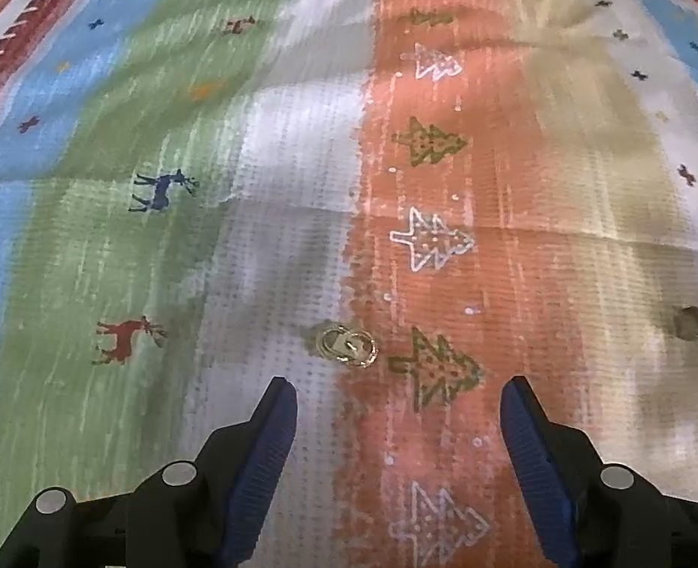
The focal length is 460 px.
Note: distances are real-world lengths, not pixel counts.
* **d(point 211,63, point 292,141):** 3.9 inches.
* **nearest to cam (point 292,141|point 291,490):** Point 291,490.
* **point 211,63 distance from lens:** 10.9 inches.
